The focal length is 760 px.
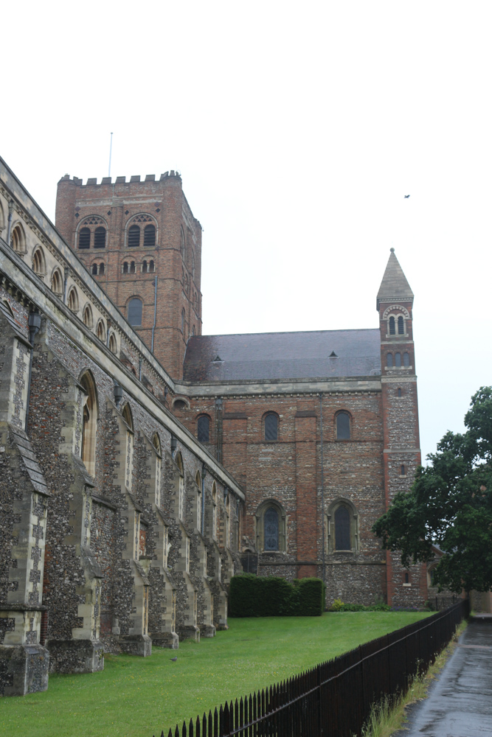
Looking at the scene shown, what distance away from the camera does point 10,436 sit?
1614 cm

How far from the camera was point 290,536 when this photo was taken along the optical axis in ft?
156

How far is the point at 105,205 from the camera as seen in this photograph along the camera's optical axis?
55656 mm

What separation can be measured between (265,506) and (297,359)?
11353 mm

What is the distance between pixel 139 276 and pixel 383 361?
18.3 metres

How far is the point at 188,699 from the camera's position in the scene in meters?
13.8

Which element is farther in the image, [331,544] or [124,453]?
[331,544]

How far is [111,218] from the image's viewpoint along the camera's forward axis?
55250mm

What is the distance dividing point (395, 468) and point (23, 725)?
37.8 m

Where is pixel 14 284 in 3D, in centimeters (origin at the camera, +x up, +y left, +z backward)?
(197, 546, -1797)

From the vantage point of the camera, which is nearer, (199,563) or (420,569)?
(199,563)

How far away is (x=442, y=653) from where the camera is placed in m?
21.7

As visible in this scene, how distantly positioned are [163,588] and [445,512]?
55.4 ft

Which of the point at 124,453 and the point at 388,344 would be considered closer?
the point at 124,453

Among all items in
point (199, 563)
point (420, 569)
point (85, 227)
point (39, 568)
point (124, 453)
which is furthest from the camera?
point (85, 227)

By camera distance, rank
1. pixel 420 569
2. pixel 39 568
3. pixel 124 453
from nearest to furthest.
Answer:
pixel 39 568, pixel 124 453, pixel 420 569

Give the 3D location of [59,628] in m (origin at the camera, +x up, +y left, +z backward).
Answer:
(-6.12, 4.39, -17.94)

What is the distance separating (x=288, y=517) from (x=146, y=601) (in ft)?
85.9

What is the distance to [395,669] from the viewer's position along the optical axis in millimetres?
13422

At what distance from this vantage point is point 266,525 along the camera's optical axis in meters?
48.7

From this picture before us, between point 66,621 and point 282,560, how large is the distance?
100ft

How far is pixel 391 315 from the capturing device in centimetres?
5069

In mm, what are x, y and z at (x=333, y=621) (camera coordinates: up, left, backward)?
(-12145, -4208, -36531)
